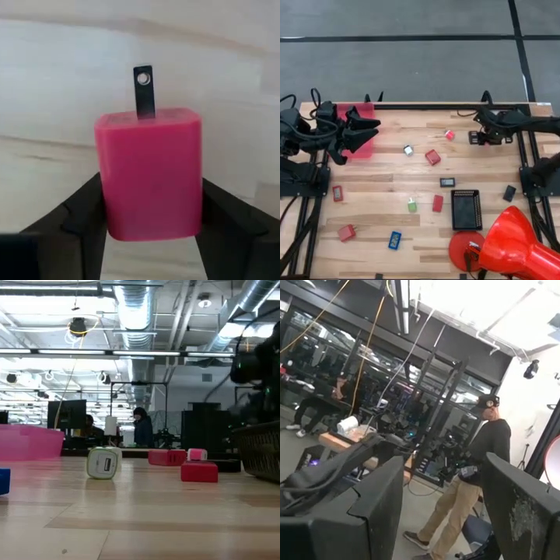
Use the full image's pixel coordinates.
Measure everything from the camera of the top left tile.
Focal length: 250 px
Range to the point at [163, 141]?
7.5 centimeters.

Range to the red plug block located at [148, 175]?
7.7 centimeters.

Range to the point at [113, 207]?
8.0 centimeters.

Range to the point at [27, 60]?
13.2 centimeters.

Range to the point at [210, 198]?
8.2 centimeters.

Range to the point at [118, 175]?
7.7 centimeters.

